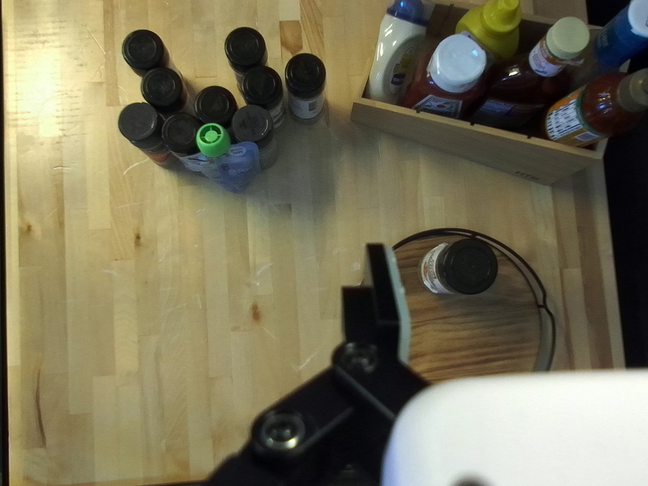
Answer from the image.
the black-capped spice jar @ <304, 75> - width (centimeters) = 4.0
